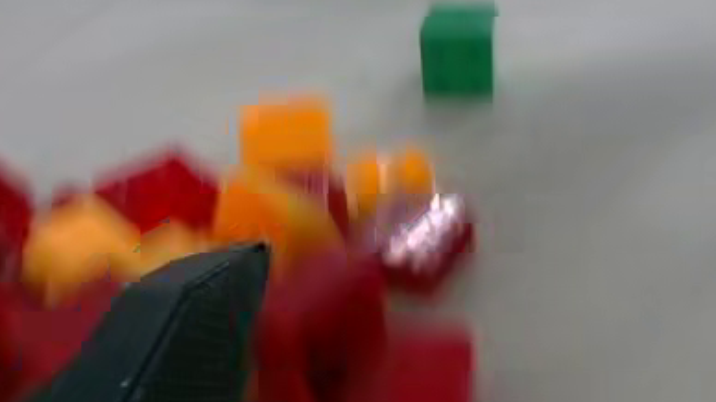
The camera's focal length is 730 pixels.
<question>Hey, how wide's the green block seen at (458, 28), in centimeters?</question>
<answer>~3.1 centimeters</answer>
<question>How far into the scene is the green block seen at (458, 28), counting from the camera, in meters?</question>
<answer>~0.323 meters</answer>
